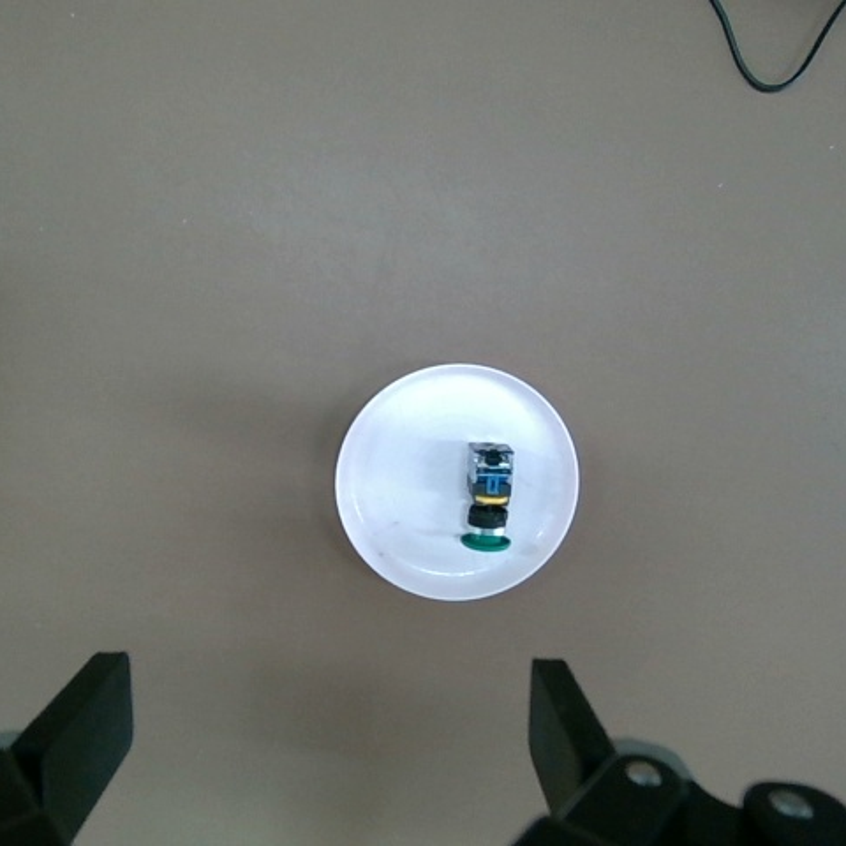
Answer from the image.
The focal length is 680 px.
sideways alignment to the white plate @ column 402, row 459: right by 31 millimetres
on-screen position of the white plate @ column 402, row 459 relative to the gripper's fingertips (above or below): above
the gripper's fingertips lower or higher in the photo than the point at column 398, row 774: higher
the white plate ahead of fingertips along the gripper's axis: 371 millimetres
